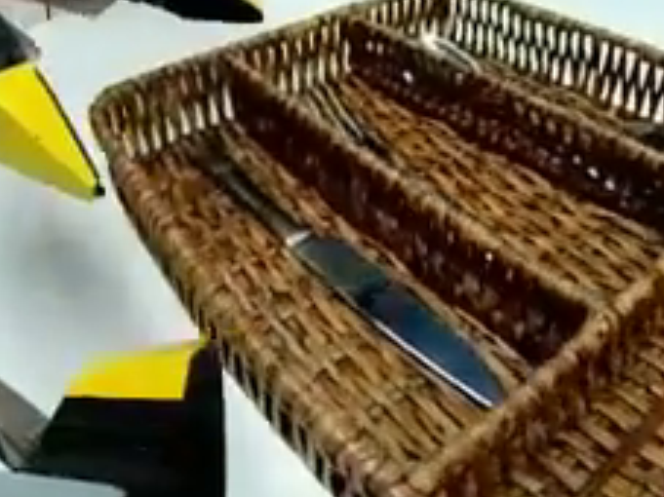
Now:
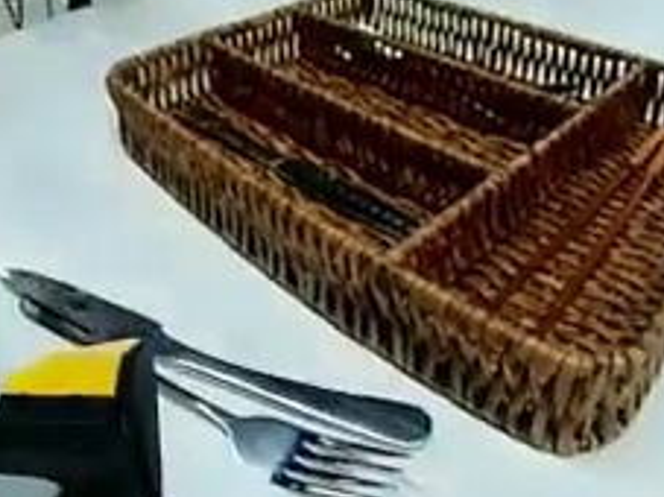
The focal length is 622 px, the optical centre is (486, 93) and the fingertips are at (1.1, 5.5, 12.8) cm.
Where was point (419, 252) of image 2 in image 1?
[469, 458]
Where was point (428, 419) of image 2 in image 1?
out of view
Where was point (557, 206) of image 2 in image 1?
out of view
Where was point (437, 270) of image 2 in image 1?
[499, 459]
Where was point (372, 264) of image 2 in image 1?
[390, 496]
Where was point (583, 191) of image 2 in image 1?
out of view
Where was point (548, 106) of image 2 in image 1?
out of view
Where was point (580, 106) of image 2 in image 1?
out of view
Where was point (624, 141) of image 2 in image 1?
out of view
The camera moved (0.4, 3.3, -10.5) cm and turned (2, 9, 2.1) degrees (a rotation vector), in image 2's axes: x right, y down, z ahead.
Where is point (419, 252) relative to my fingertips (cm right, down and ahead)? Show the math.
Match in image 1: (469, 458)
Lens distortion: too large to triangulate
Estimated depth ≈ 23.2 cm
Right of the camera ≈ -2.6 cm
Down from the camera ≈ 6.1 cm
From the fingertips = (right, down, depth) - fingertips = (-2.6, 6.1, 23.2) - (1.1, 5.5, 12.8) = (-3.7, 0.6, 10.4) cm
Would the fingertips close on that exact spot? no
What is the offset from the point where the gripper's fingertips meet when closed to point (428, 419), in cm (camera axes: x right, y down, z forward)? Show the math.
Match in image 1: out of view, so can't triangulate
Estimated depth ≈ 20.2 cm
Right of the camera ≈ -2.1 cm
Down from the camera ≈ 11.9 cm
From the fingertips = (right, down, depth) - fingertips = (-2.1, 11.9, 20.2) - (1.1, 5.5, 12.8) = (-3.2, 6.4, 7.4) cm
Would the fingertips close on that exact spot? no
